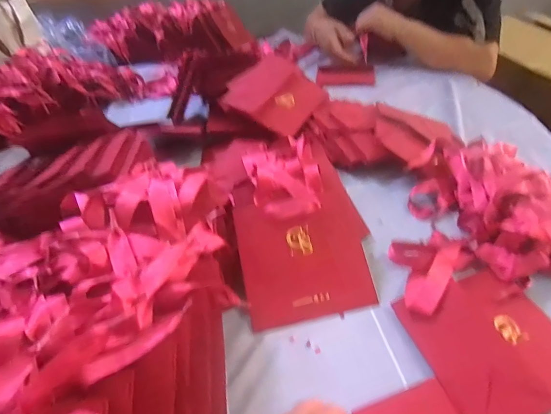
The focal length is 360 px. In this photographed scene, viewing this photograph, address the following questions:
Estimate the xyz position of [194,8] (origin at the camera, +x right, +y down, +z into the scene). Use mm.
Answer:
(-235, -575, 1060)

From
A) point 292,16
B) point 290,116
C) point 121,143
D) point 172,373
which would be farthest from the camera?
point 292,16

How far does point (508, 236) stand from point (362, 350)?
8.14 inches

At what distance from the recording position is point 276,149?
556mm

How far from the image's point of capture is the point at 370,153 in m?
0.545

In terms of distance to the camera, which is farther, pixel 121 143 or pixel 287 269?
pixel 121 143

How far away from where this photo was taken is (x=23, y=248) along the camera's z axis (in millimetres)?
486

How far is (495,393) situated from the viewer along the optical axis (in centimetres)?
29.5

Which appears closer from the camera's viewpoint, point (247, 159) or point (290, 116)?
point (247, 159)

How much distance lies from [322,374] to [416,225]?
0.238 m

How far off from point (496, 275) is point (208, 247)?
31.5 cm

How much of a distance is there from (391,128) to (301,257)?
30.6 cm

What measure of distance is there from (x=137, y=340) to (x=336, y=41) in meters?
0.855

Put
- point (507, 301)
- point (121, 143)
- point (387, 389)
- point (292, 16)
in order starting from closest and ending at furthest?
point (387, 389) < point (507, 301) < point (121, 143) < point (292, 16)

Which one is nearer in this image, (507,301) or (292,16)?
(507,301)

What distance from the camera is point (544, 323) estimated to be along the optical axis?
13.56 inches

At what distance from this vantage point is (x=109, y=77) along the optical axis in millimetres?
865

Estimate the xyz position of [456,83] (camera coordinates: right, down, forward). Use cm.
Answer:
(41.7, -28.5, 81.3)

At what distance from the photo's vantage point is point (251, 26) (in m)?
1.464

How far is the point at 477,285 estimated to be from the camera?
369 millimetres

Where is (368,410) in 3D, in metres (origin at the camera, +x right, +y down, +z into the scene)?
(0.082, 0.178, 0.312)

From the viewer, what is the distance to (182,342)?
0.296 meters

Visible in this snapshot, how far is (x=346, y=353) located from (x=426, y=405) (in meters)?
0.082
